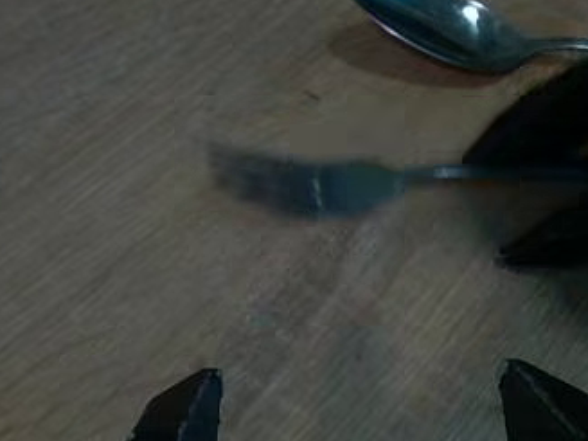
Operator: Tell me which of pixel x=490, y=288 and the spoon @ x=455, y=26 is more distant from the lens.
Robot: the spoon @ x=455, y=26
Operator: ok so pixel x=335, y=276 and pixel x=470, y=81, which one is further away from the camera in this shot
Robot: pixel x=470, y=81
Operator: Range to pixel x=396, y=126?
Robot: 24.9 centimetres
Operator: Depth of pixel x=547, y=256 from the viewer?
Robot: 20.7 centimetres
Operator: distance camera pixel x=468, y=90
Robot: 26.0 centimetres
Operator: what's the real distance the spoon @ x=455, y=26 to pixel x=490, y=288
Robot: 10.3 centimetres
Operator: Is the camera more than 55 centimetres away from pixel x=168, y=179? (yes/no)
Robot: no
